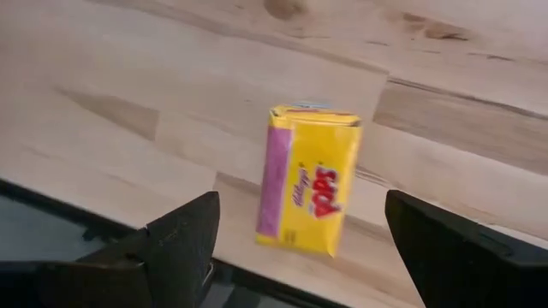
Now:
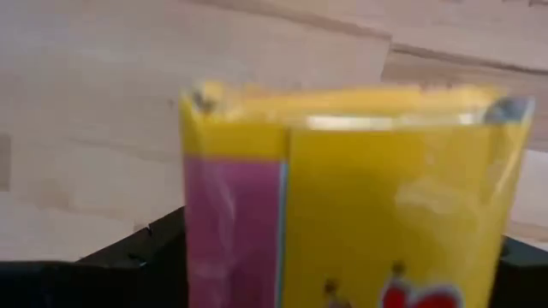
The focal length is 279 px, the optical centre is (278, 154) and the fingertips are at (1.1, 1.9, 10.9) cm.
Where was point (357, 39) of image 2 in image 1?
[366, 72]
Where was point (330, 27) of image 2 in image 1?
[350, 64]
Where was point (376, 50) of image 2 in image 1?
[377, 79]
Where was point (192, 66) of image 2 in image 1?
[264, 81]
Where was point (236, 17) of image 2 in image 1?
[295, 55]
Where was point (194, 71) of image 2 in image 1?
[265, 84]
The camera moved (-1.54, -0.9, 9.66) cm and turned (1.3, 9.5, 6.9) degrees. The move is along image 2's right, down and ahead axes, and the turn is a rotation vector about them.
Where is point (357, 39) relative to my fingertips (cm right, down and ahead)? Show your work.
Same point in image 1: (366, 72)
Lens distortion: small
Corrected for the turn = (366, 72) rotated by (-1.3, -9.5, -6.9) degrees = (307, 75)
Shift in x = 307 - 357 = -50 px
Pixels from centre = 307 - 278 = 29 px
Depth = (focal length * move right - pixels from centre * move ahead) / shift = (279 * (-1.54) - 29 * 9.66) / (-50) = (-429.66 - 280.14) / (-50) = -709.8 / (-50) = 14.2 cm
Right of the camera = (x - centre x) * depth / focal length = (357 - 278) * 14.2 / 279 = 4.0 cm
Down from the camera = (y - centre y) * depth / focal length = (39 - 154) * 14.2 / 279 = -5.9 cm
From the fingertips = (right, down, depth) - fingertips = (4.0, -5.9, 14.2) - (1.1, 1.9, 10.9) = (2.9, -7.8, 3.3) cm
Between the fingers? no
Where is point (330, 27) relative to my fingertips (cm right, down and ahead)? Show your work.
Same point in image 1: (350, 64)
Lens distortion: small
Corrected for the turn = (350, 64) rotated by (-1.3, -9.5, -6.9) degrees = (292, 68)
Shift in y = 68 - 27 = 41 px
Pixels from centre = 68 - 154 = -86 px
Depth = (focal length * move down - pixels from centre * move ahead) / shift = (279 * (-0.9) - (-86) * 9.66) / 41 = (-251.1 - (-830.76)) / 41 = 579.66 / 41 = 14.1 cm
Right of the camera = (x - centre x) * depth / focal length = (330 - 278) * 14.1 / 279 = 2.6 cm
Down from the camera = (y - centre y) * depth / focal length = (27 - 154) * 14.1 / 279 = -6.4 cm
From the fingertips = (right, down, depth) - fingertips = (2.6, -6.4, 14.1) - (1.1, 1.9, 10.9) = (1.5, -8.3, 3.2) cm
Between the fingers? no
